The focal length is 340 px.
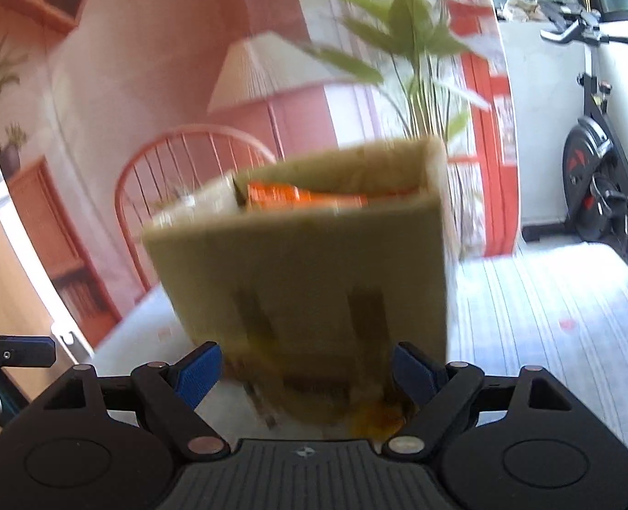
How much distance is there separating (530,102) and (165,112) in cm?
146.3

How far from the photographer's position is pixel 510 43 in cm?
109.8

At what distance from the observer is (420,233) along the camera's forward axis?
21.2 centimetres

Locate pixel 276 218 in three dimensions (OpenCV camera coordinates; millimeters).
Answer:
(-27, -26, 244)

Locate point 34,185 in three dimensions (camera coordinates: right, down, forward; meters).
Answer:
(-0.677, -0.176, 0.608)

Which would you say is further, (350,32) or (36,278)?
(36,278)

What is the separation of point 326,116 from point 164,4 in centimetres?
39.4

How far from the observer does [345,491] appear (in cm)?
4.3

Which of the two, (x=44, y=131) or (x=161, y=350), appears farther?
(x=44, y=131)

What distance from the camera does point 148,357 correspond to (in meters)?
0.48

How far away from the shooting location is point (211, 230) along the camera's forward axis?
27.0 cm

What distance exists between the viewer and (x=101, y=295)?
0.75 metres

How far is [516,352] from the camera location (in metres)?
0.32

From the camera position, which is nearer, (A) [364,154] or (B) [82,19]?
(A) [364,154]

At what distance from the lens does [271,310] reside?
0.957 feet

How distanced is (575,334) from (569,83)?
56.43 inches

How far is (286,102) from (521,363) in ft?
1.80

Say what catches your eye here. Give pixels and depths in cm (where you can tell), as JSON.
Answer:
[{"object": "cloth", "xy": [537, 307], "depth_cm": 36.3}, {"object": "box", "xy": [308, 279], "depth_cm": 26.0}, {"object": "lamp", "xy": [272, 69], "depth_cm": 54.4}, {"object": "exercise bike", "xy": [597, 160]}]
